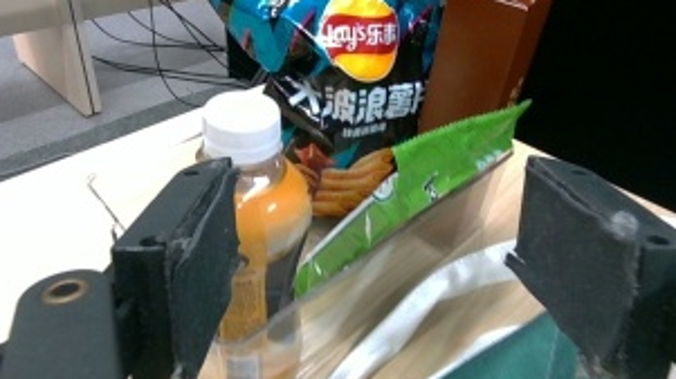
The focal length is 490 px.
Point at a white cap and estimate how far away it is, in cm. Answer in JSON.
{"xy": [241, 113], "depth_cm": 18.6}
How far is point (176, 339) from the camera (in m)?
0.071
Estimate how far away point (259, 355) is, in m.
0.223
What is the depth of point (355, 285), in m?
0.287
